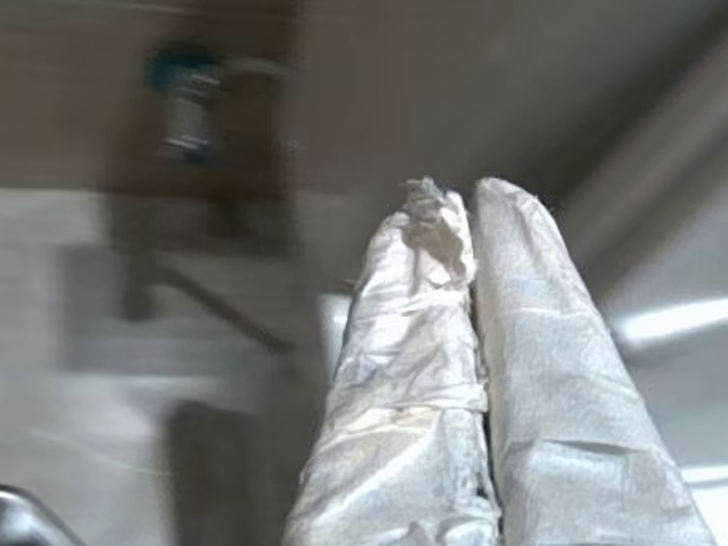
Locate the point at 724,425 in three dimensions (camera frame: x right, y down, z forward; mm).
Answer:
(145, 62, 414)

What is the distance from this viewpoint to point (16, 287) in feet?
2.856

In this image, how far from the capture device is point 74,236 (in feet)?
2.943

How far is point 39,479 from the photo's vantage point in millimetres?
822

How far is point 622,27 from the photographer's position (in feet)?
0.849

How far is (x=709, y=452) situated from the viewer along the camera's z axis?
17.30 inches

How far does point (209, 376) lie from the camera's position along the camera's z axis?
0.880 m

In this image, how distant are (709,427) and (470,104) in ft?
0.599

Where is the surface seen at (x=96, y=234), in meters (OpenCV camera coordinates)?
(-0.232, -0.033, 0.904)

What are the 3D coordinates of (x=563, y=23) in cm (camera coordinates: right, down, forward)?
(5.1, -6.3, 26.3)

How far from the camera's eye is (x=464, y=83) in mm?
315

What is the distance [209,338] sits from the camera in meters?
0.893

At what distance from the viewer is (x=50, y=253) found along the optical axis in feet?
2.913
